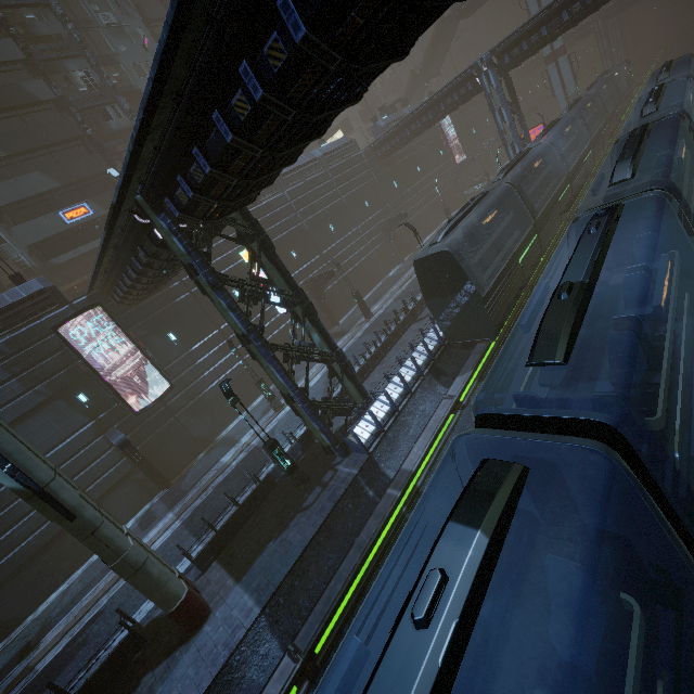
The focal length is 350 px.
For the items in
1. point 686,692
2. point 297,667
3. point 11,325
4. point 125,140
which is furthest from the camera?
point 125,140

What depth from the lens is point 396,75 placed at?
240ft

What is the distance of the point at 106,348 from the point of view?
20719 millimetres

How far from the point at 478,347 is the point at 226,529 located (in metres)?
13.7

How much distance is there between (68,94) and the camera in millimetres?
31266

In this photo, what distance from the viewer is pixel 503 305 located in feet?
53.4

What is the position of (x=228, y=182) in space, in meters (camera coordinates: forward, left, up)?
(8.61, 2.95, 4.08)

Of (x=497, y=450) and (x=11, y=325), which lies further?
(x=11, y=325)

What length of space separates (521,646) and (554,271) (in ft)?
68.4

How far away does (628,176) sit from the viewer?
983 cm

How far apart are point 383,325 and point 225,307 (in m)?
14.7

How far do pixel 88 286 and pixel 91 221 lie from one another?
14163 mm

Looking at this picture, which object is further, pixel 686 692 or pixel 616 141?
pixel 616 141

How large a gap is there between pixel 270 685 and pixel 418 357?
1291 centimetres

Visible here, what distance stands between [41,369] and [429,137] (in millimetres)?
47219

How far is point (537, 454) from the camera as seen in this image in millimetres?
4684

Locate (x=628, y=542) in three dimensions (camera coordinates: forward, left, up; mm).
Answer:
(4695, -3808, -2648)

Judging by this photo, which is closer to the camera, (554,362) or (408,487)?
(554,362)

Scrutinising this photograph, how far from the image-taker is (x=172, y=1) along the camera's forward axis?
5.08 meters

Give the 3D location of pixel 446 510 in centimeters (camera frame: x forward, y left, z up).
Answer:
(1123, -321, -528)

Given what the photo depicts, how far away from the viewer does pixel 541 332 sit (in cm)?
577

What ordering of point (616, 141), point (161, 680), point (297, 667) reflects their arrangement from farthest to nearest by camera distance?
point (616, 141), point (161, 680), point (297, 667)

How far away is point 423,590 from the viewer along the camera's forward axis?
3221 mm
